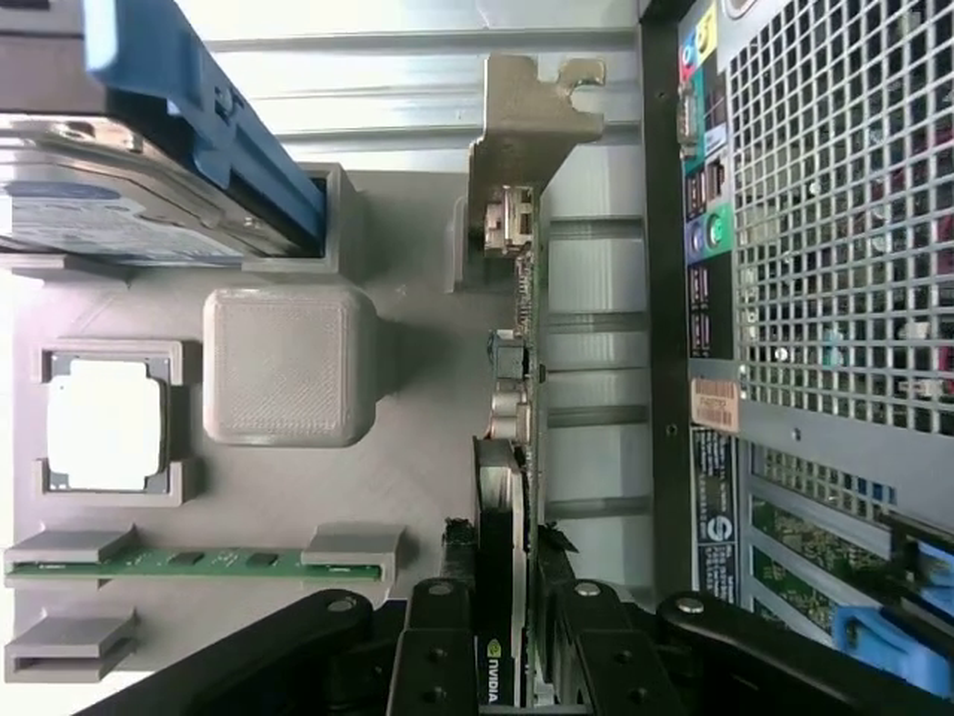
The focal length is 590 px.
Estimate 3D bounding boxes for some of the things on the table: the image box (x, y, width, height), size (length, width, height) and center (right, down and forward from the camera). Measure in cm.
- gray component tray: [4, 613, 132, 70]; [3.9, 1.7, 3.5]; [-15.8, 11.1, 23.1] cm
- gray component tray: [4, 528, 132, 36]; [3.4, 0.6, 3.7]; [-15.6, 7.1, 22.9] cm
- gray component tray: [31, 339, 170, 168]; [6.5, 6.0, 2.3]; [-14.2, 2.5, 23.6] cm
- gray component tray: [301, 522, 104, 61]; [3.5, 1.2, 3.2]; [-4.8, 7.4, 23.4] cm

